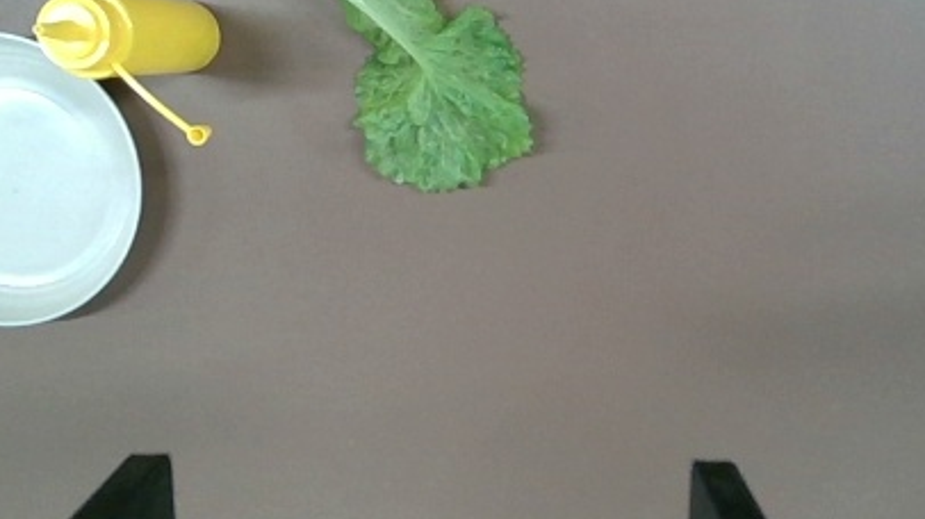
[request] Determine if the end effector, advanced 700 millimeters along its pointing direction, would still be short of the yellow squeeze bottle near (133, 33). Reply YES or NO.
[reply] NO
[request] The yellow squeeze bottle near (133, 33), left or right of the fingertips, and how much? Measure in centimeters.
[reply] Best guess: 17.5 centimeters to the left.
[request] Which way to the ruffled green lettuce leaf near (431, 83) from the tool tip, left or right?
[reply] I'm going with left.
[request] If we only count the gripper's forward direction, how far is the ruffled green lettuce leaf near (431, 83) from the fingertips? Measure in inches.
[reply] 16.1 inches.
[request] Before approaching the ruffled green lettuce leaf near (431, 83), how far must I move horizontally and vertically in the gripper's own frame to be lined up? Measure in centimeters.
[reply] The gripper should go 2.7 centimeters to the left and 6.2 centimeters up.
